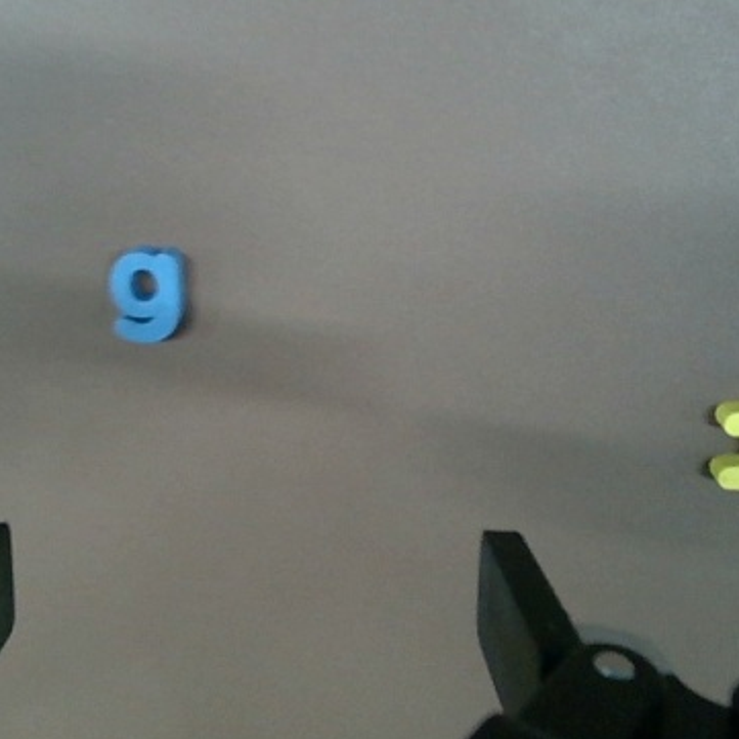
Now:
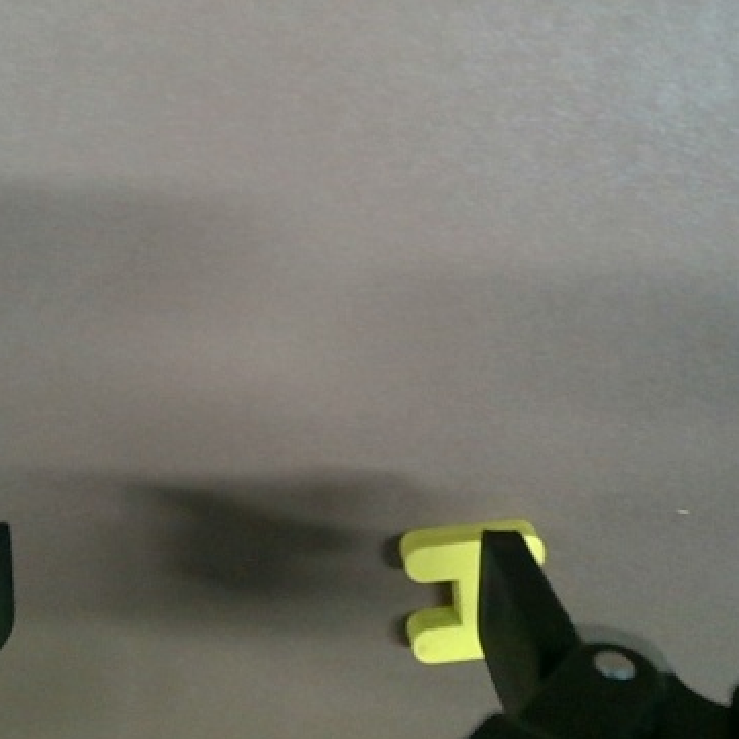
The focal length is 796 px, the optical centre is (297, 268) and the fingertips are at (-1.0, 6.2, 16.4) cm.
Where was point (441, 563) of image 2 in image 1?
out of view
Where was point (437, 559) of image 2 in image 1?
out of view
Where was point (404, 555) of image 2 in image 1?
[721, 417]
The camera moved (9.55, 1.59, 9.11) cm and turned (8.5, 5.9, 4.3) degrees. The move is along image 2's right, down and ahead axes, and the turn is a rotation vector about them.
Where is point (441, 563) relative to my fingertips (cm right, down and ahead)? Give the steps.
Same point in image 1: out of view, so can't triangulate
Estimated depth: about 17.2 cm
Right of the camera = (x - centre x) * depth / focal length = (441 - 297) * 17.2 / 796 = 3.1 cm
Down from the camera = (y - centre y) * depth / focal length = (563 - 268) * 17.2 / 796 = 6.4 cm
From the fingertips = (right, down, depth) - fingertips = (3.1, 6.4, 17.2) - (-1.0, 6.2, 16.4) = (4.1, 0.2, 0.8) cm
If I closed now, would that point be between the fingertips? maybe
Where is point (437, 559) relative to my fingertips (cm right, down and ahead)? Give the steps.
Same point in image 1: out of view, so can't triangulate
Estimated depth: about 17.2 cm
Right of the camera = (x - centre x) * depth / focal length = (437 - 297) * 17.2 / 796 = 3.0 cm
Down from the camera = (y - centre y) * depth / focal length = (559 - 268) * 17.2 / 796 = 6.3 cm
From the fingertips = (right, down, depth) - fingertips = (3.0, 6.3, 17.2) - (-1.0, 6.2, 16.4) = (4.0, 0.1, 0.8) cm
If I closed now, would that point be between the fingertips? maybe
